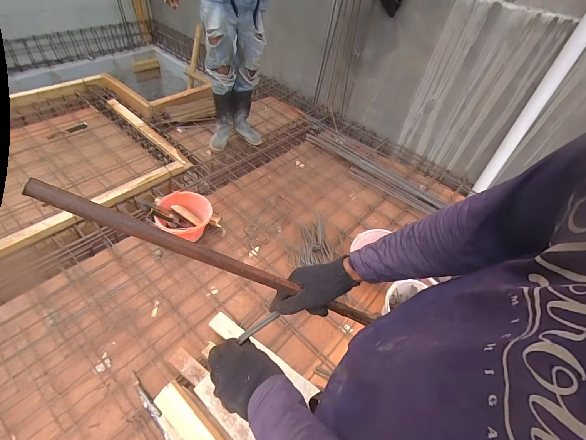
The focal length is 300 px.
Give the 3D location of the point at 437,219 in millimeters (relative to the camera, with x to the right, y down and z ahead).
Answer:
(201, 0, 420)

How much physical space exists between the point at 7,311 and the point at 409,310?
5.597ft

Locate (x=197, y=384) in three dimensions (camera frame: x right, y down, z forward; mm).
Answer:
(-328, 567, 1043)

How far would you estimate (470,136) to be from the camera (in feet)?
6.979

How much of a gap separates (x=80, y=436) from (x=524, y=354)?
54.42 inches

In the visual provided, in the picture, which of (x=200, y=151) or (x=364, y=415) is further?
(x=200, y=151)

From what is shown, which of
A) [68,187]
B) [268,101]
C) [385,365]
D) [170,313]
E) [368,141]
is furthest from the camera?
[268,101]

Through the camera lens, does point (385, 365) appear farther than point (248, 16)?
No

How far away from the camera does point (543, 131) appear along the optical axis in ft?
6.130

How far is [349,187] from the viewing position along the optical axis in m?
2.001

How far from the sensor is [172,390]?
1001 millimetres

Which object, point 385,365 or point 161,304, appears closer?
point 385,365

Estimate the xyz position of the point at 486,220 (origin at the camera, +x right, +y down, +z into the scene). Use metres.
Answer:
(0.231, 0.000, 0.362)

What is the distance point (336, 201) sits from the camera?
1883mm

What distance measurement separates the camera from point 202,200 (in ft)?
5.139

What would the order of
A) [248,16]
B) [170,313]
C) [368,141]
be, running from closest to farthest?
[170,313] → [248,16] → [368,141]

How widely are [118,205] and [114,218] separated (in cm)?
152.0

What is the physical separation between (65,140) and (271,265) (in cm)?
176.8

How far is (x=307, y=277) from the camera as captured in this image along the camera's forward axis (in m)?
0.517

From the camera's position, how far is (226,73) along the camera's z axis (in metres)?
1.822

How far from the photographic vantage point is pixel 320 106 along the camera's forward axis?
255.4 centimetres

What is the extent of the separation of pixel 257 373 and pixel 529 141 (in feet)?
7.479

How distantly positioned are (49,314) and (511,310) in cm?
164.8
